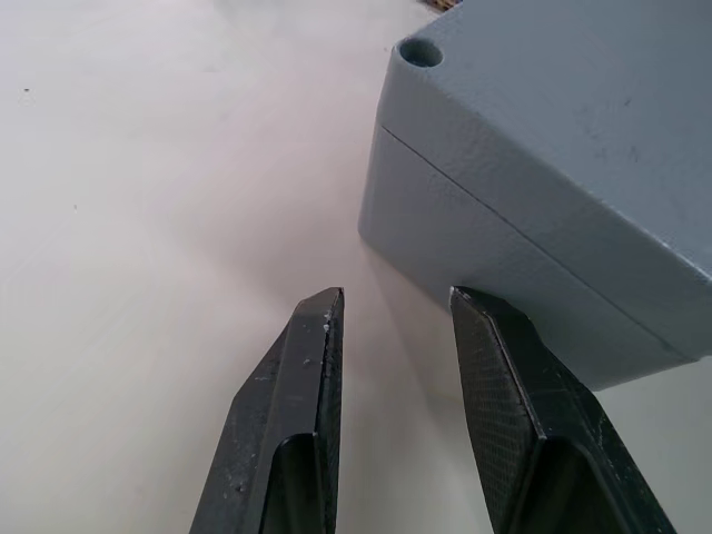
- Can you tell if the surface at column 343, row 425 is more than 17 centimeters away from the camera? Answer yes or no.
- no
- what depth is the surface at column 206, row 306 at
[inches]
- 4.2 inches
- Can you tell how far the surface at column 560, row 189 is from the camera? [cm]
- 6.6 centimeters
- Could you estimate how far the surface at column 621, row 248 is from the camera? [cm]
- 6.5 centimeters
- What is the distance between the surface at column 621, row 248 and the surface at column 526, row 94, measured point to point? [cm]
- 2.9 centimeters
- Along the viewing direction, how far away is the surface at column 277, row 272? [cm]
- 11.3 centimeters
